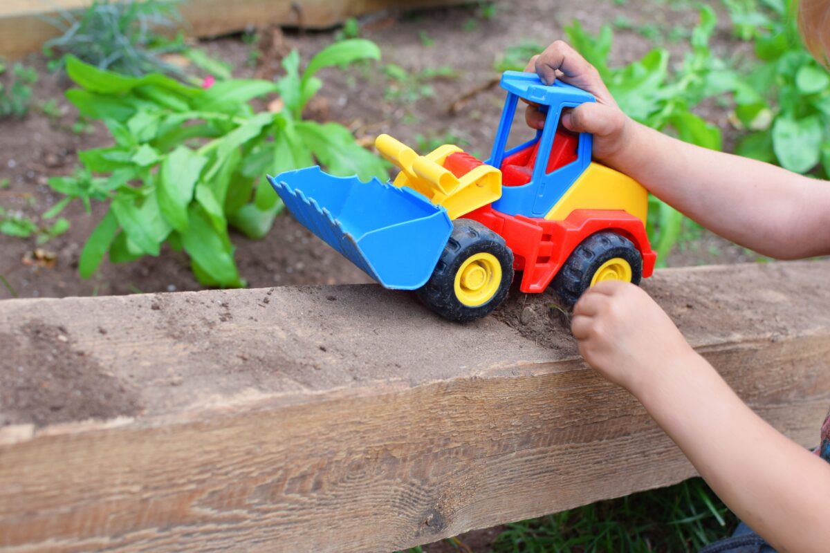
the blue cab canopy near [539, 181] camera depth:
85 cm.
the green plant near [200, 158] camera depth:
112 cm.
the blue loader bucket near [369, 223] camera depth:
85 cm.
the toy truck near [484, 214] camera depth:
87 cm.
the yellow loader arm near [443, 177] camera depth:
83 cm.
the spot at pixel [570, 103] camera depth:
85 cm.
